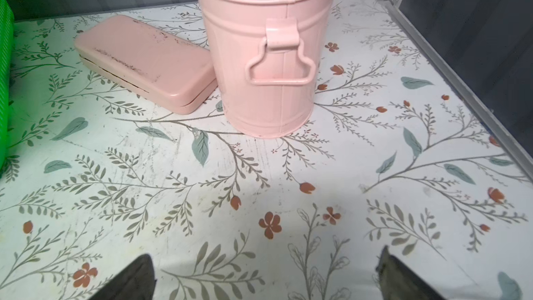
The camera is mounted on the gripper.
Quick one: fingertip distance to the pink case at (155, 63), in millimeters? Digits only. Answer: 210
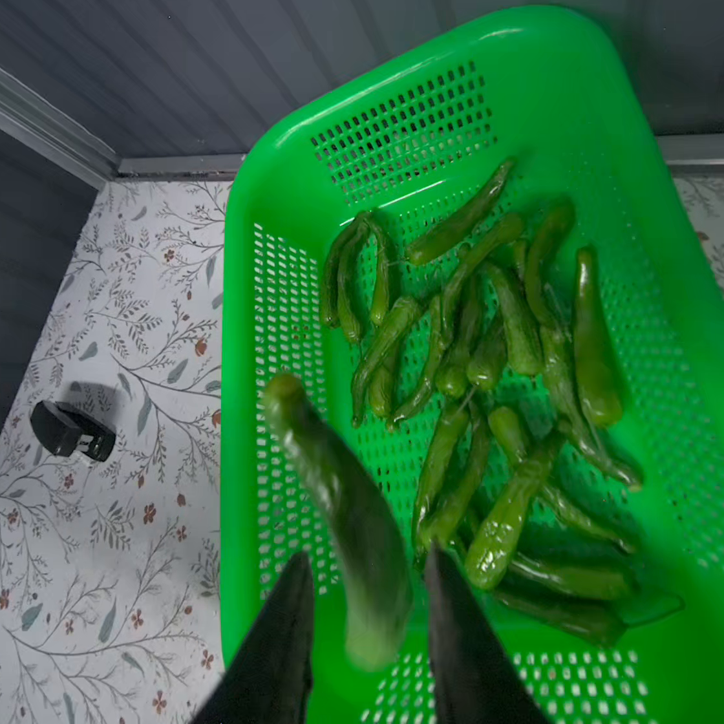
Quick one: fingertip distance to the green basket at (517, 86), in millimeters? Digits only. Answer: 301
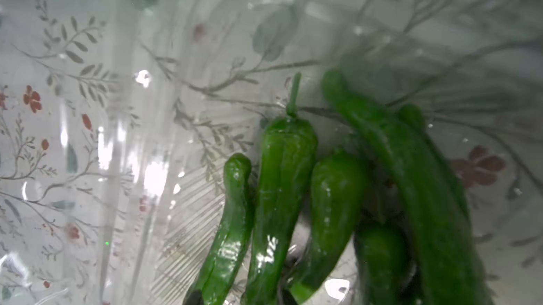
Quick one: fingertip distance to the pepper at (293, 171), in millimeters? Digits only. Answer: 54
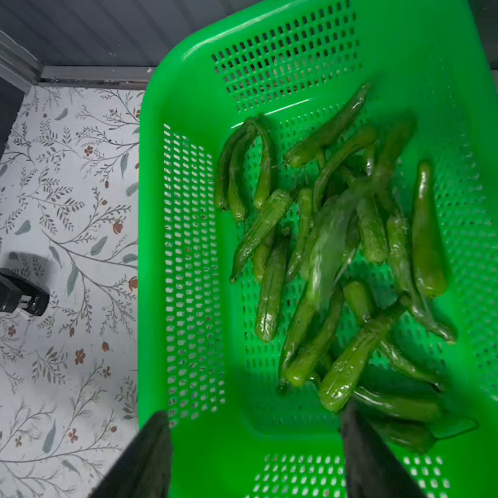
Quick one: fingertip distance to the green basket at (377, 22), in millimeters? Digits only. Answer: 301
